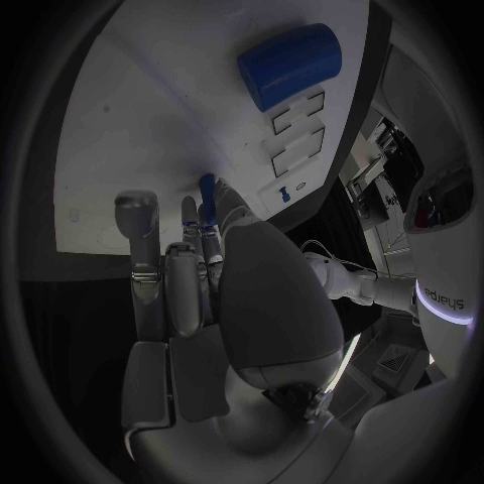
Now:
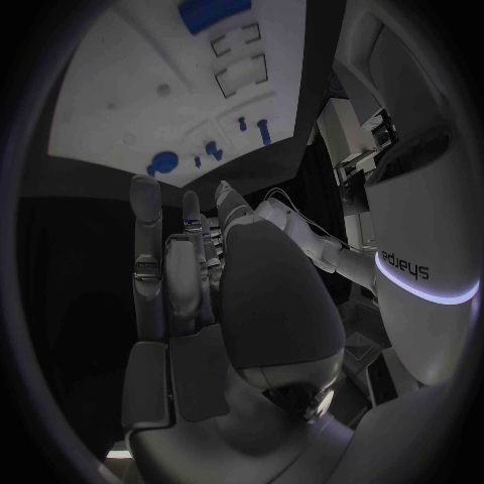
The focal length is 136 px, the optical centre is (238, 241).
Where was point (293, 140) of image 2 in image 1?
[322, 188]
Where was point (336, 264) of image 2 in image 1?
[374, 296]
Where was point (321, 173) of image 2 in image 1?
[334, 197]
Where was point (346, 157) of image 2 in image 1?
[355, 174]
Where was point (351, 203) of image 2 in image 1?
[368, 217]
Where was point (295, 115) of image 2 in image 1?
[329, 168]
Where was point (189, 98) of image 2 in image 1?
[233, 180]
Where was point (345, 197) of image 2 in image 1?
[361, 212]
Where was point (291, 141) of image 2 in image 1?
[320, 189]
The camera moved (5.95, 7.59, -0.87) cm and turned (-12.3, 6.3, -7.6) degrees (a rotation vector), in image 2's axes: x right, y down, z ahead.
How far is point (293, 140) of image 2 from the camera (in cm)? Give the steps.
Match in image 1: (322, 188)
Lens distortion: too large to triangulate
Depth ≈ 34.5 cm
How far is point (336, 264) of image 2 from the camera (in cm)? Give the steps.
Match in image 1: (374, 296)
Lens distortion: too large to triangulate
Depth ≈ 45.7 cm
